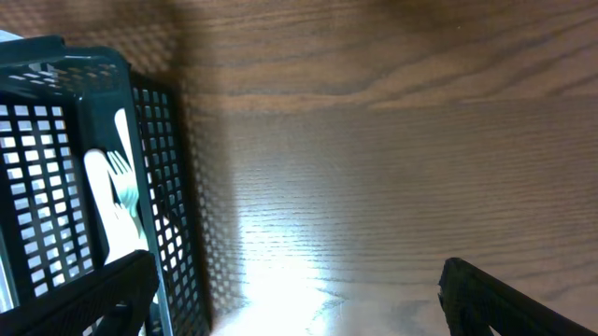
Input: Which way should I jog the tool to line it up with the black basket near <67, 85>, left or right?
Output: left
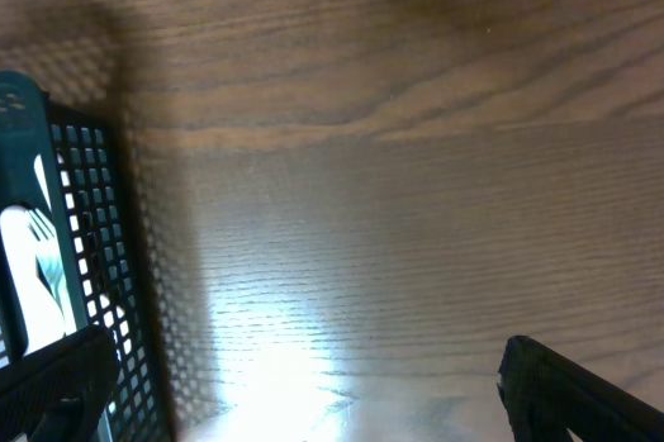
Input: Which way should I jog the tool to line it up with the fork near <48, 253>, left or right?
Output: left
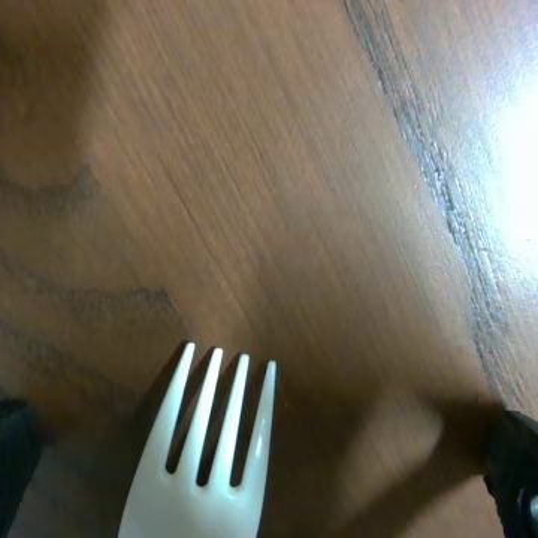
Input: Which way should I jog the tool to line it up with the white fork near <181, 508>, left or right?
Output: left
